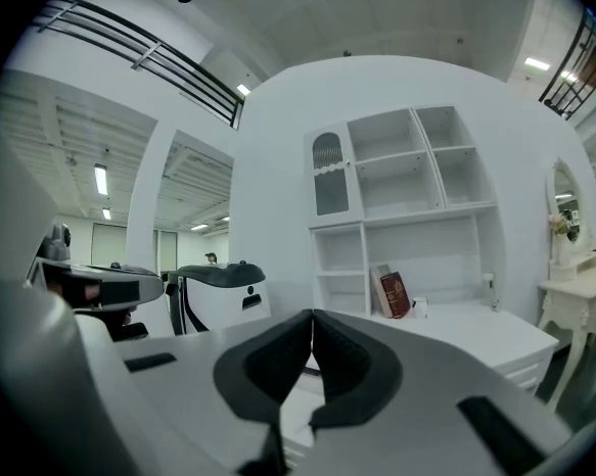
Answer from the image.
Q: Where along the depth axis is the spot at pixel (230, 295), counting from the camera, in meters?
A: About 0.821 meters
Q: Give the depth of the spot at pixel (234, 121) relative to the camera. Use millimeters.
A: About 2036 millimeters
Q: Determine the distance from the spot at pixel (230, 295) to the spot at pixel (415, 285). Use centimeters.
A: About 108.8 centimeters
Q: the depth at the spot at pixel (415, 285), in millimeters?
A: About 759 millimeters
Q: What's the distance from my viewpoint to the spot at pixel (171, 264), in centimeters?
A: About 570.7 centimeters
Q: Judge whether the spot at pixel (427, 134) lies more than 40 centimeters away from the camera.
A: Yes
